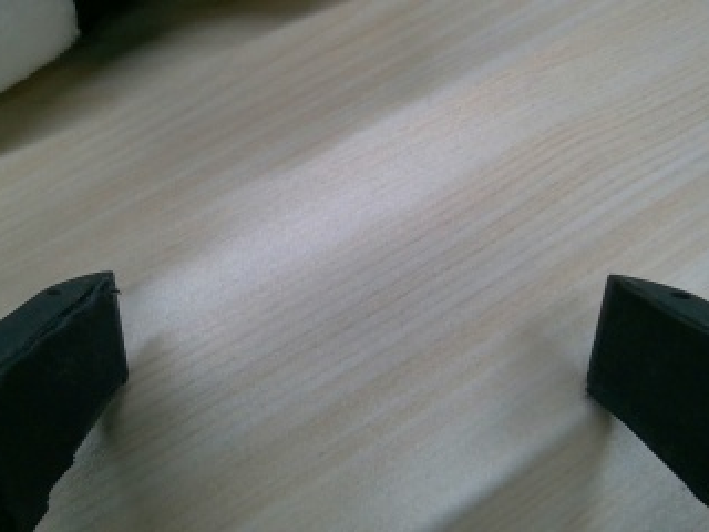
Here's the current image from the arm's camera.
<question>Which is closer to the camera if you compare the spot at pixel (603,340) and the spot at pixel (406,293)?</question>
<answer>The spot at pixel (603,340).</answer>
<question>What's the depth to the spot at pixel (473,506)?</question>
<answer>9.0 cm.</answer>
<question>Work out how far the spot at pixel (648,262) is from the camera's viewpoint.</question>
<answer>11.6 cm.</answer>
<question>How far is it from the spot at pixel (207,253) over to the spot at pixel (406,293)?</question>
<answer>4.6 cm.</answer>
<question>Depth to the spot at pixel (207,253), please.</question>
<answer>10.8 cm.</answer>
